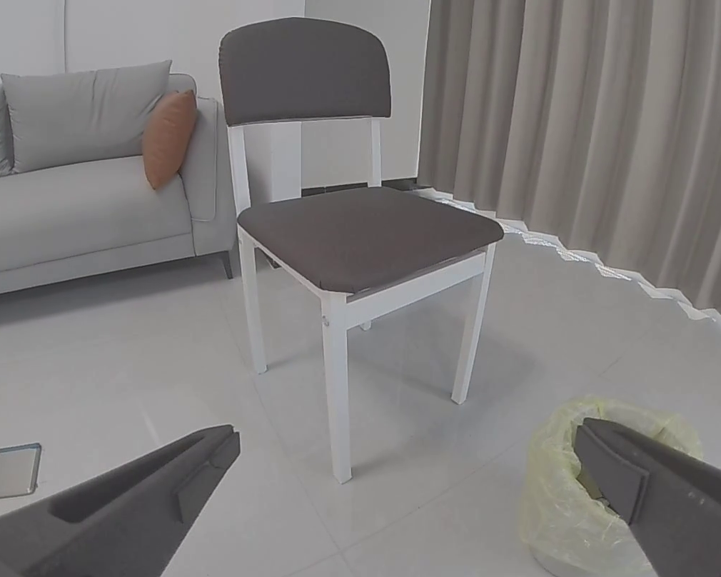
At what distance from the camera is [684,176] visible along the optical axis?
104.7cm

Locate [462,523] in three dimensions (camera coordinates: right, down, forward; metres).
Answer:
(0.173, 0.427, 0.592)

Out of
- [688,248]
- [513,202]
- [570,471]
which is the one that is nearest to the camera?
[570,471]

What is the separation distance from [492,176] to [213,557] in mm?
2030

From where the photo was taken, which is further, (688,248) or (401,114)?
(401,114)

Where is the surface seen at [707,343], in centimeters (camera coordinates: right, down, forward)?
(118.8, 22.6, 95.5)

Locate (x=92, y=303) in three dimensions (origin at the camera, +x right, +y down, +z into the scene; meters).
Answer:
(-0.936, 0.070, 1.148)

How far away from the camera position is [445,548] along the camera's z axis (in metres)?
0.552

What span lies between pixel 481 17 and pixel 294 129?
1348mm

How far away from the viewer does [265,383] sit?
901mm

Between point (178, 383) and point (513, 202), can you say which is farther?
point (513, 202)

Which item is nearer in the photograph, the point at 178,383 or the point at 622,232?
the point at 178,383

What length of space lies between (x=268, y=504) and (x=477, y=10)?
2.328m

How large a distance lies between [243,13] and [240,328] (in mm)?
1193

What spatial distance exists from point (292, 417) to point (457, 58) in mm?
2116

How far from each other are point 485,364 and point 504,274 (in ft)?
1.837

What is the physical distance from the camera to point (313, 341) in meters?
1.048

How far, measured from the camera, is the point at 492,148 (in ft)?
6.111

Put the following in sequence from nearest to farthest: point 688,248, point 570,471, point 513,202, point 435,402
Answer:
point 570,471
point 435,402
point 688,248
point 513,202

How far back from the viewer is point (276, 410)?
83.1 centimetres

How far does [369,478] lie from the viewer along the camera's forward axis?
685 millimetres

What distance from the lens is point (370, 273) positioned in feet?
1.577

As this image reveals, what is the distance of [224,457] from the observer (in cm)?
9.8
